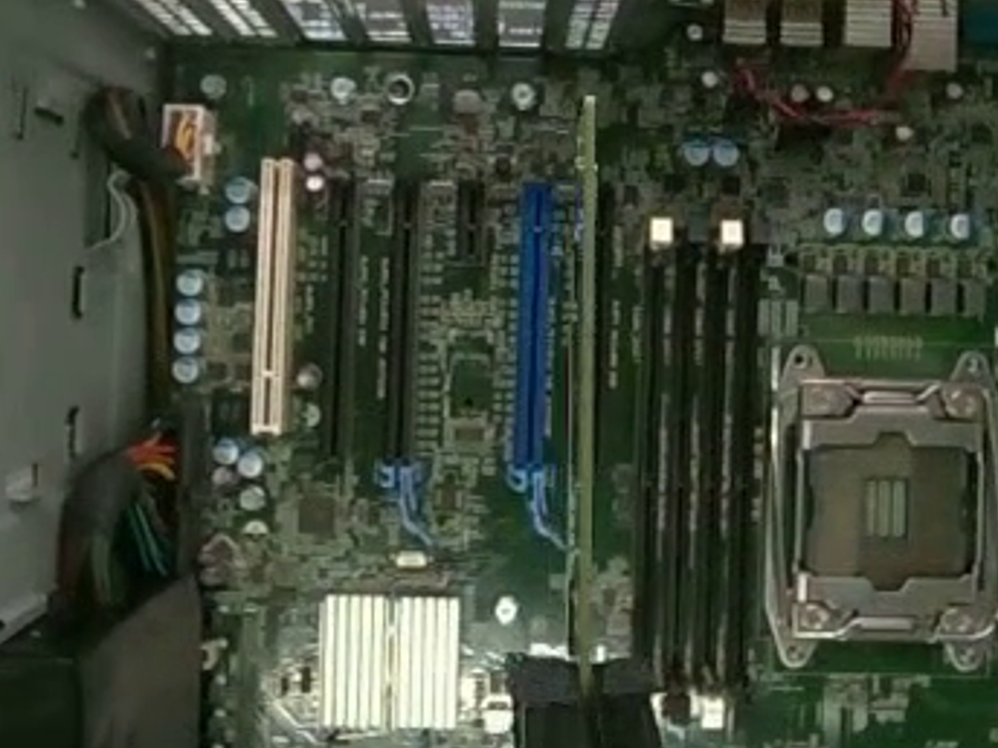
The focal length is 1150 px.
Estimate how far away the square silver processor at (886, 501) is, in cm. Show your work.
Actual size ≈ 8.3 cm
Edge pixels: (886, 381), (886, 639)
Apparent size = 639 − 381 = 258 px
Distance from the camera = focal length × actual size ÷ apparent size = 1150 × 8.3 ÷ 258 = 37.0 cm
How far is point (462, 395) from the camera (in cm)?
36.8
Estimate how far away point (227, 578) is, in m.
0.362
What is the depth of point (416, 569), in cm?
36.5
